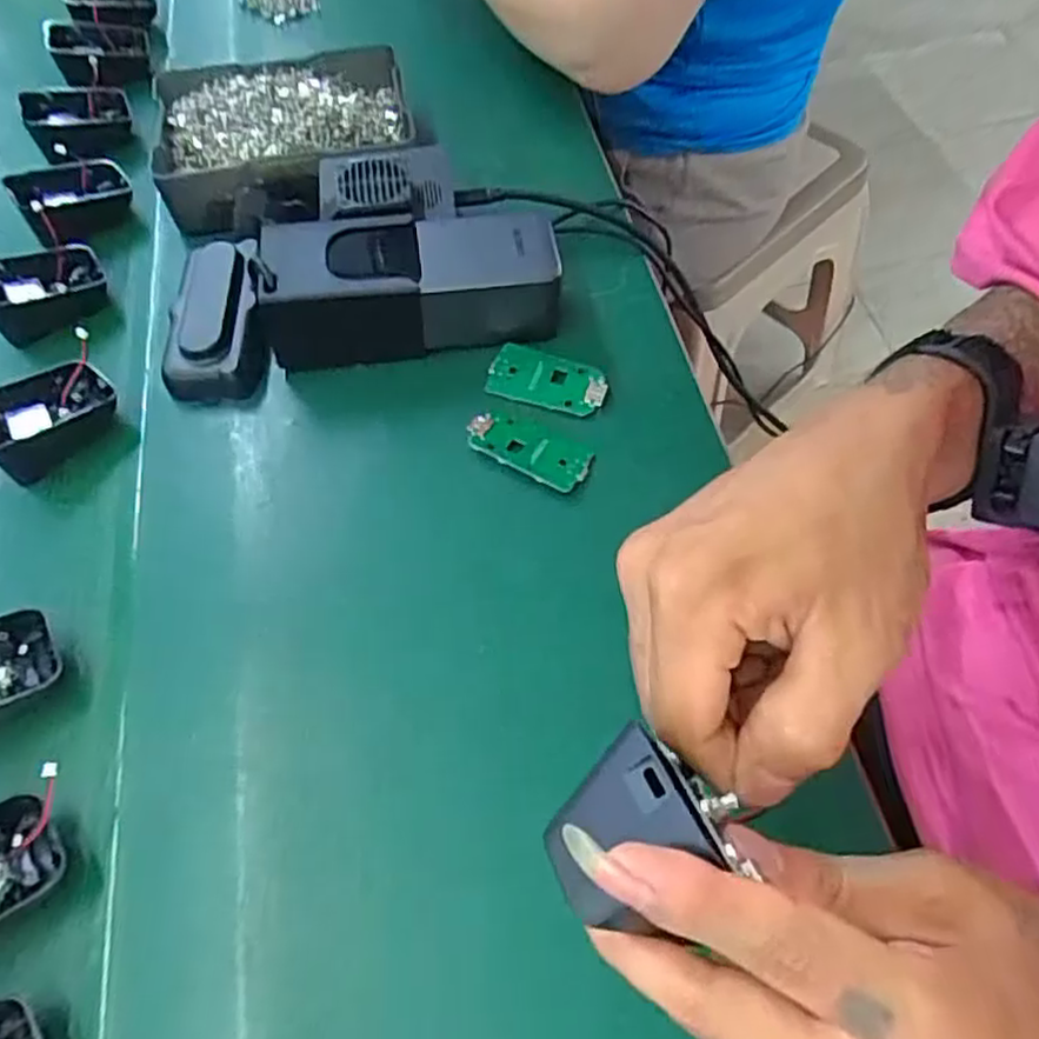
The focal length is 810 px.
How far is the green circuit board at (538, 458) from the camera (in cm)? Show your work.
Opposite edges: (469, 424), (588, 477)
Real size: about 6.6 cm
Size in the image = sqrt((588 - 469)^2 + (477 - 424)^2) = 130 px
Distance from the camera = focal length * real size / size in the image = 810 * 6.6 / 130 = 41.1 cm
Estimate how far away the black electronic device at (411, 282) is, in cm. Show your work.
Opposite edges: (259, 300), (561, 274)
Real size: about 16.5 cm
Size in the image = sqrt((561 - 259)^2 + (300 - 274)^2) = 303 px
Distance from the camera = focal length * real size / size in the image = 810 * 16.5 / 303 = 44.1 cm
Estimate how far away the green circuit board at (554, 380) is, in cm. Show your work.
Opposite edges: (489, 366), (606, 401)
Real size: about 6.6 cm
Size in the image = sqrt((606 - 489)^2 + (401 - 366)^2) = 122 px
Distance from the camera = focal length * real size / size in the image = 810 * 6.6 / 122 = 43.8 cm
